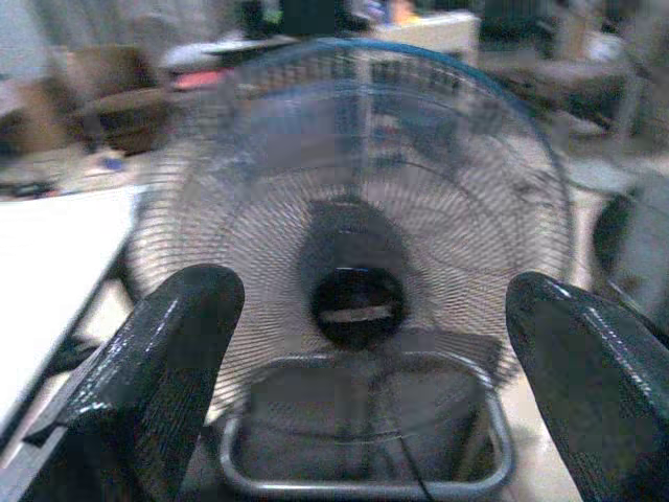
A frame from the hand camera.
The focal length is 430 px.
What distance is pixel x=309, y=51 from the camera at?
a) 30 cm b) 15 cm
a

What distance is pixel x=492, y=476 from the camera at?
a) 30 cm b) 52 cm
b

What distance is pixel x=577, y=326 from the camera at?
a) 24 cm b) 14 cm c) 8 cm
c

Any idea how far pixel x=309, y=51 is from pixel x=492, y=476?
a) 78 cm b) 52 cm
b

